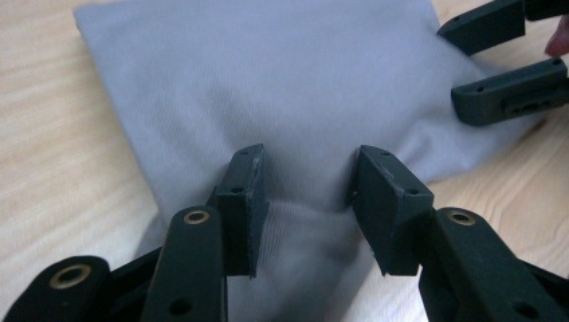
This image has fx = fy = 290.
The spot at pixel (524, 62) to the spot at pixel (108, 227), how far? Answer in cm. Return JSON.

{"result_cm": 27.2}

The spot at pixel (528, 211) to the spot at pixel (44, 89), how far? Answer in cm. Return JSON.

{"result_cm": 25.1}

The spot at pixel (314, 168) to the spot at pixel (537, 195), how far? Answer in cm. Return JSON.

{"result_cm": 12.6}

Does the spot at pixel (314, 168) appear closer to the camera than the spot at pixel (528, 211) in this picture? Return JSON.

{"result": true}

